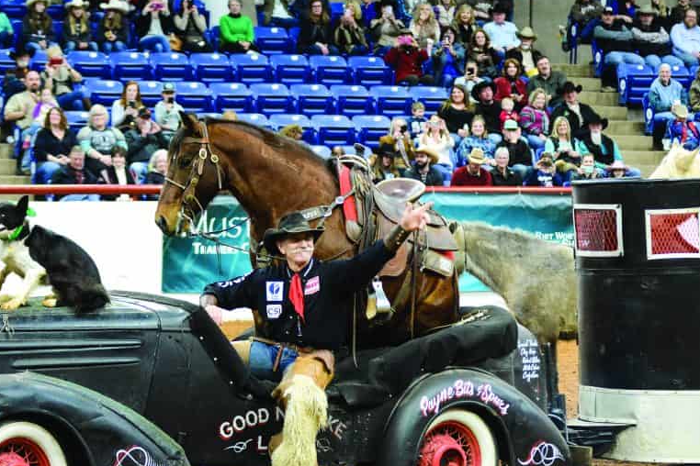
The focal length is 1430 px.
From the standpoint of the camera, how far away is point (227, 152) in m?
8.64

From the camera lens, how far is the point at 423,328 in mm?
8410

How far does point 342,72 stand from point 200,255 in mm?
7817

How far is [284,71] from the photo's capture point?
70.6 ft

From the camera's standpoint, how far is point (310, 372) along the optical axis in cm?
715

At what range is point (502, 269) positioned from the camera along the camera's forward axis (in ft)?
39.0

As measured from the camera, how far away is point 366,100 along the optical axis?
2118 cm

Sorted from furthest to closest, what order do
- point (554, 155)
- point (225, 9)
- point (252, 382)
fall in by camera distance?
point (225, 9)
point (554, 155)
point (252, 382)

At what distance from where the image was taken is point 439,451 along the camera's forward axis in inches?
294

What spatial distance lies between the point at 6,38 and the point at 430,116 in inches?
240

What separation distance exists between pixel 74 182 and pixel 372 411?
340 inches

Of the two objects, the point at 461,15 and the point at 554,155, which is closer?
the point at 554,155

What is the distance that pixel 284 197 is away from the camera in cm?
854

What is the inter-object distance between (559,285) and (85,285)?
18.9ft

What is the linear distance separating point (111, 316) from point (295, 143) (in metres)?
2.17

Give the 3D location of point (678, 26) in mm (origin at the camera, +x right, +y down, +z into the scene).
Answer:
(5733, -3616, 24980)

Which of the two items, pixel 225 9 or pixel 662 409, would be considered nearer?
pixel 662 409

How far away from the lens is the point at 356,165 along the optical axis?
28.6 feet

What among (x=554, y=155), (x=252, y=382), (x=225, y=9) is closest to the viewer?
(x=252, y=382)

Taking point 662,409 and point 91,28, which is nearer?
point 662,409

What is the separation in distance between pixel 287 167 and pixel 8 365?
98.3 inches

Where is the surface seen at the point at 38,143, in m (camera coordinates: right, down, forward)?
(-3.55, -1.02, 16.30)

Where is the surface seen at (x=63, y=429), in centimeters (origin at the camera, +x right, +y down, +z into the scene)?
(-131, 90, 652)
